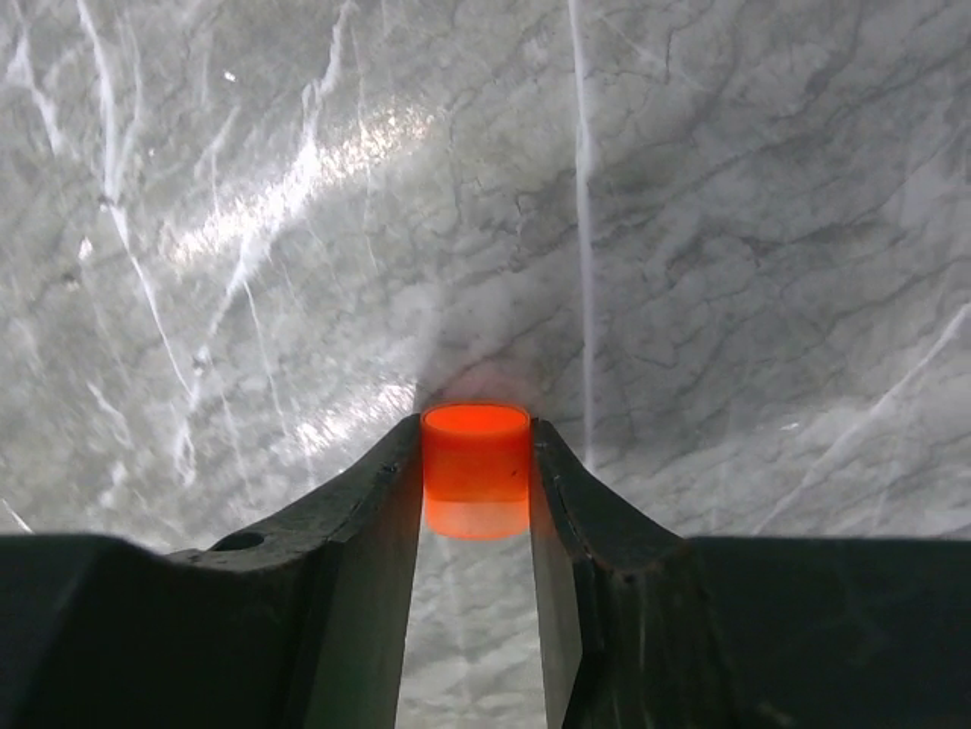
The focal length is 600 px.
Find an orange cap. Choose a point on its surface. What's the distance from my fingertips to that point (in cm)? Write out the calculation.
Where the fingertips would meet: at (475, 436), depth ≈ 14.9 cm
Orange cap: at (477, 444), depth ≈ 13.7 cm
Forward = object depth - fingertip depth = 13.7 - 14.9 = -1.2 cm
Right of the fingertips ≈ 0.1 cm
Down from the fingertips ≈ 0.0 cm
Straight-line distance = √(forward² + right² + down²) = √((-1.2)² + 0.1² + 0.0²) = 1.2 cm
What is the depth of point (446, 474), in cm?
13.9
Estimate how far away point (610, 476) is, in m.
0.155
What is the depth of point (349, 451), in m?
0.158
